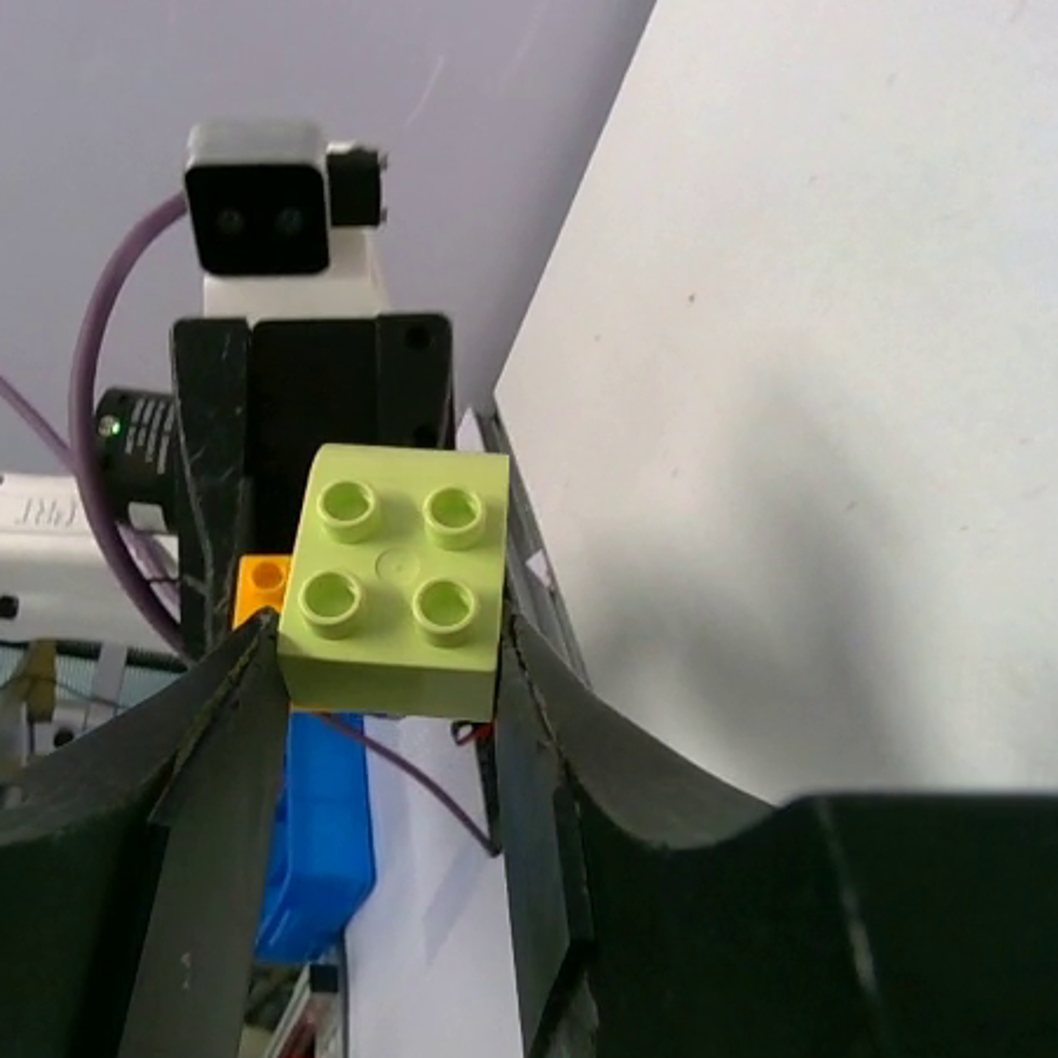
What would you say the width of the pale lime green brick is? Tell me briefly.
About 3.0cm across.
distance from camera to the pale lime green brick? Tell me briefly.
Around 13.8cm.
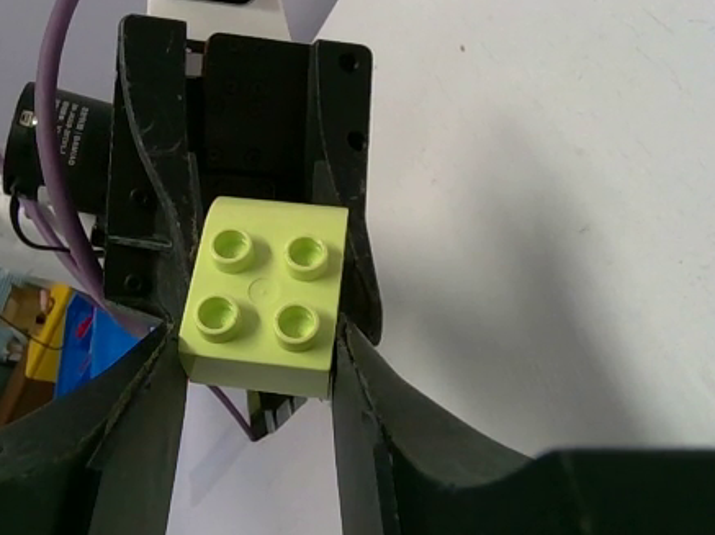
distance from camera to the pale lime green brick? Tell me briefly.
Around 13.9cm.
